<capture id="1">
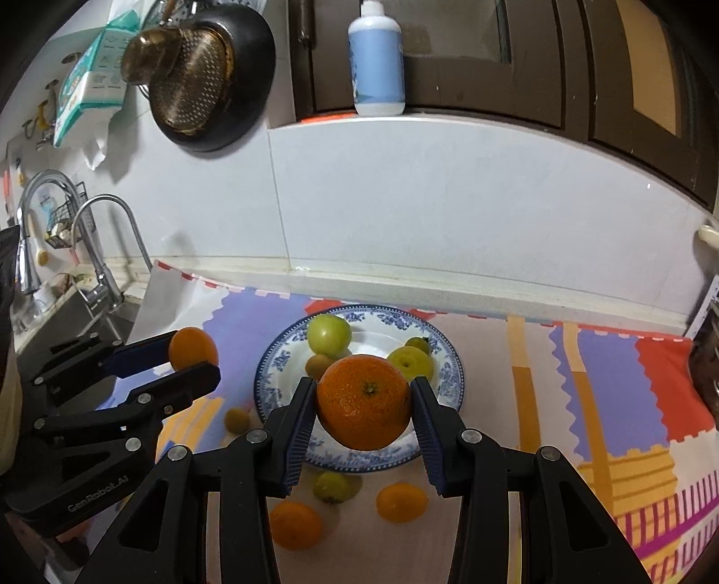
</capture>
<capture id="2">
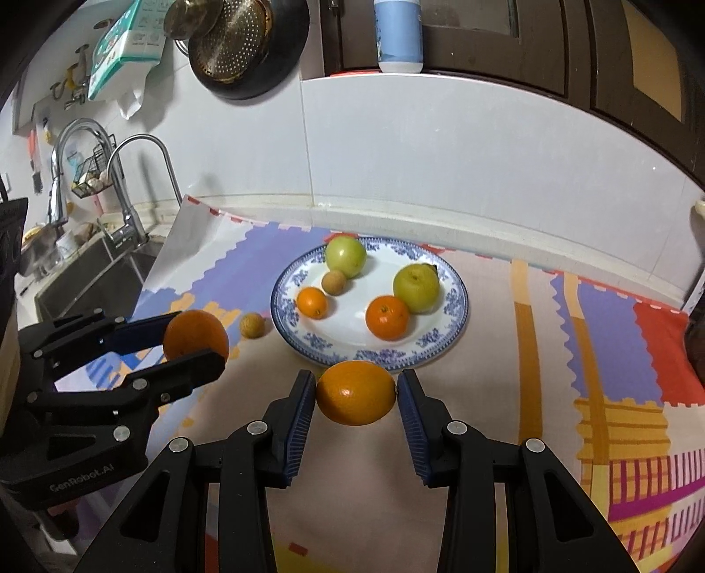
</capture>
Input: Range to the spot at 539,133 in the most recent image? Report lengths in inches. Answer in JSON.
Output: {"result_in": 8.7}
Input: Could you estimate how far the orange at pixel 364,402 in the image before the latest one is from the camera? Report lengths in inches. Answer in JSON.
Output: {"result_in": 3.9}
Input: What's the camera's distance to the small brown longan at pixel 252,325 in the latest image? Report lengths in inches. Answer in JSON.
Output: {"result_in": 10.2}
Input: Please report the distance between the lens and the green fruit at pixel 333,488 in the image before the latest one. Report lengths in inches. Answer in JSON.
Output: {"result_in": 7.0}
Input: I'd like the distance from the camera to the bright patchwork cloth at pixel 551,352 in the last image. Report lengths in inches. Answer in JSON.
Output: {"result_in": 9.2}
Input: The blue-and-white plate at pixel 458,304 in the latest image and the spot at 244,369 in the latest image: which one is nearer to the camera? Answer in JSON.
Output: {"result": "spot at 244,369 in the latest image"}
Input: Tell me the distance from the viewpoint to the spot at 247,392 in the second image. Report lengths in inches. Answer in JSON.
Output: {"result_in": 8.8}
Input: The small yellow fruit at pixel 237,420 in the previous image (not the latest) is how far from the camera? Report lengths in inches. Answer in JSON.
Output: {"result_in": 9.0}
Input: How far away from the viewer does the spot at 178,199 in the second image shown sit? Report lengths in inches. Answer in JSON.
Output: {"result_in": 14.8}
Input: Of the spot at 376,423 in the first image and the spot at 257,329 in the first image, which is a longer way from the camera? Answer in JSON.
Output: {"result": "spot at 257,329 in the first image"}
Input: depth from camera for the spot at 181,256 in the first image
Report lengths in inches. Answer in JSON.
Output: {"result_in": 17.5}
